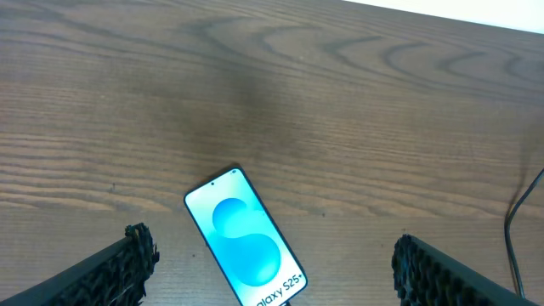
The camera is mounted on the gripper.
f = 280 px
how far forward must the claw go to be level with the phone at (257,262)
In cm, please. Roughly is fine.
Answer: 15 cm
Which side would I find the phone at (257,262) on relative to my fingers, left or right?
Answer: Left
